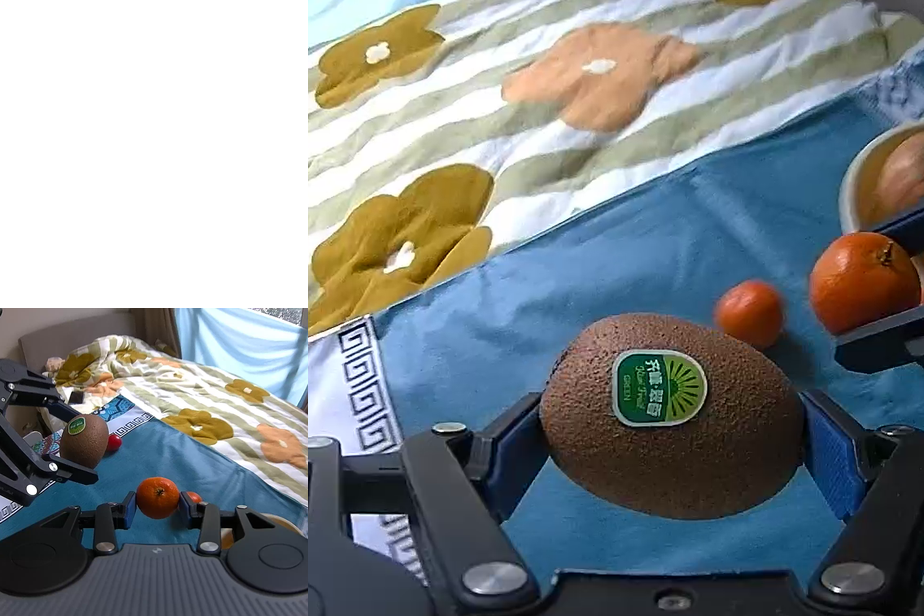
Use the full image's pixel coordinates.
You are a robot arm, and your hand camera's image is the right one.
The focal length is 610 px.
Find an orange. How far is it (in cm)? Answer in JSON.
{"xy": [864, 282], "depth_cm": 18.3}
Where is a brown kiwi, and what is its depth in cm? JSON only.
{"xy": [674, 413], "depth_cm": 12.5}
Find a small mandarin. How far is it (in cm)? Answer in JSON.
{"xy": [748, 311], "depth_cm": 30.5}
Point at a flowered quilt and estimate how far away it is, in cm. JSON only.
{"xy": [360, 126], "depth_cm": 85.6}
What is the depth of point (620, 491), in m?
0.127
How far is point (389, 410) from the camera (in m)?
0.312
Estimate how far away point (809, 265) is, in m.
0.356
